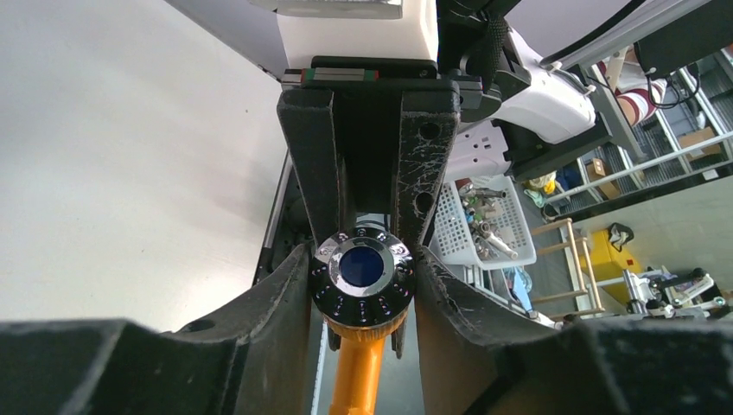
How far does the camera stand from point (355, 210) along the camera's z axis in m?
0.201

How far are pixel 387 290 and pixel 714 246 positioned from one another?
491.9 centimetres

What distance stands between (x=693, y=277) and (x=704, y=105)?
1.833m

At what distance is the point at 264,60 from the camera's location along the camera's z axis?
679 mm

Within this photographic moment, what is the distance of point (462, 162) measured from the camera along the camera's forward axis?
1.591 ft

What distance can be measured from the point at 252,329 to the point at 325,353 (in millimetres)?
507

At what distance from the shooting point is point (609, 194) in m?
3.785

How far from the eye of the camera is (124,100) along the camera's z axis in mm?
463

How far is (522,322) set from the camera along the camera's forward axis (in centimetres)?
7.3

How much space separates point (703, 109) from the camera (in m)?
3.239

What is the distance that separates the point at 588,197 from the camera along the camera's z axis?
3.875 m

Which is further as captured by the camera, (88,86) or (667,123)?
(667,123)

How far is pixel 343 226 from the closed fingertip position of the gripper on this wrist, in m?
0.023

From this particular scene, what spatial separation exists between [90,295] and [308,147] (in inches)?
14.18

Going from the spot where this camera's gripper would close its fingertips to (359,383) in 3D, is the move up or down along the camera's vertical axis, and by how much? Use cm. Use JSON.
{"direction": "down", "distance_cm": 5.4}

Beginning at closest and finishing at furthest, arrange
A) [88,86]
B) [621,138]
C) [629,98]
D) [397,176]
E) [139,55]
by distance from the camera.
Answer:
[397,176], [88,86], [139,55], [621,138], [629,98]

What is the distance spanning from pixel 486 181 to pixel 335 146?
922 mm

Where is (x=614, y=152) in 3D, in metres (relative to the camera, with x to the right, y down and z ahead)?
(2.453, -0.563, 3.676)

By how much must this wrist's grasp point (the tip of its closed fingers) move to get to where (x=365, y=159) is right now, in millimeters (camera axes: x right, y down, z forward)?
(0, -40, 21)

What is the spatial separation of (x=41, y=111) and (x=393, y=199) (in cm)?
44.7

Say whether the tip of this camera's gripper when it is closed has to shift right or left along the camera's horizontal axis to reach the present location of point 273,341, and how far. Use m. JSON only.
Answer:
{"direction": "left", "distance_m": 0.017}

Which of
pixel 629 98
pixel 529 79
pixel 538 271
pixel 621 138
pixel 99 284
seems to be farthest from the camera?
pixel 538 271

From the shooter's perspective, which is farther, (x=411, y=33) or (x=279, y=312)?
(x=411, y=33)

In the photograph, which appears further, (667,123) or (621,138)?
(667,123)

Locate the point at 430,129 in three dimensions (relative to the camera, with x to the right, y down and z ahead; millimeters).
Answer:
(23, -29, 137)

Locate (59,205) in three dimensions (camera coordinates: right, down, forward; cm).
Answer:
(-31.9, -0.4, 37.9)

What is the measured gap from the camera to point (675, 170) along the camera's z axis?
3.430m
